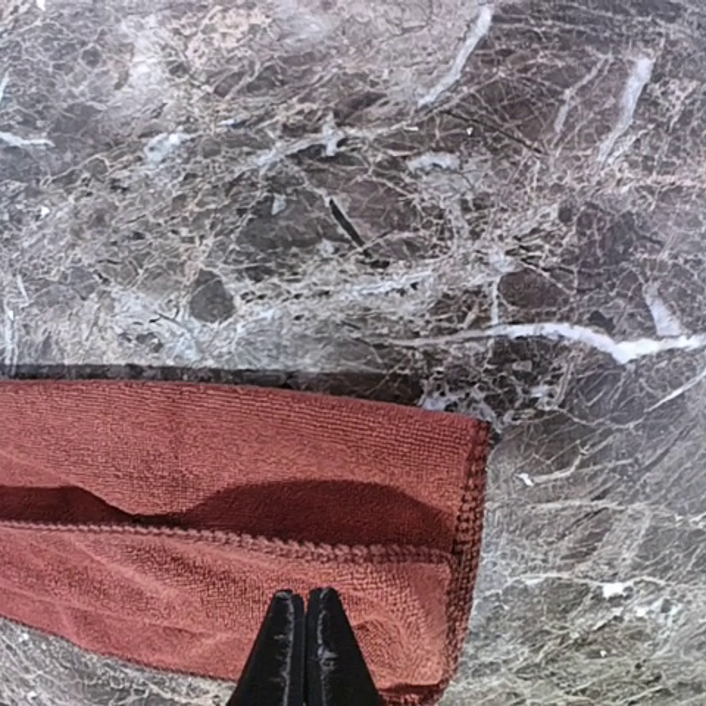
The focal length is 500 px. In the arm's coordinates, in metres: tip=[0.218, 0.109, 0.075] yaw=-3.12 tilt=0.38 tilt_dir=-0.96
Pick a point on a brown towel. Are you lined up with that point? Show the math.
Brown towel: pixel (128, 518)
Going straight down, the gripper lands at: (346, 497)
Offset right in the image: about -0.078 m
Offset up in the image: about -0.016 m
Image right, in the arm's axes = (cos(yaw), sin(yaw)) = (cos(-3.12), sin(-3.12)) = (-1.000, -0.022)
Image up, in the arm's axes = (-sin(yaw), cos(yaw)) = (0.022, -1.000)
Move = offset right * image right + offset up * image up = -0.078 * (-1.000, -0.022) + (-0.016) * (0.022, -1.000) = (0.078, 0.018) m
Target = tip + move = (0.218, 0.109) + (0.078, 0.018) = (0.296, 0.127) m
Length of the move = sqrt(0.078^2 + 0.018^2) = 0.080 m
Lined up (within 0.02 m)? 0.080 >= 0.02, so no
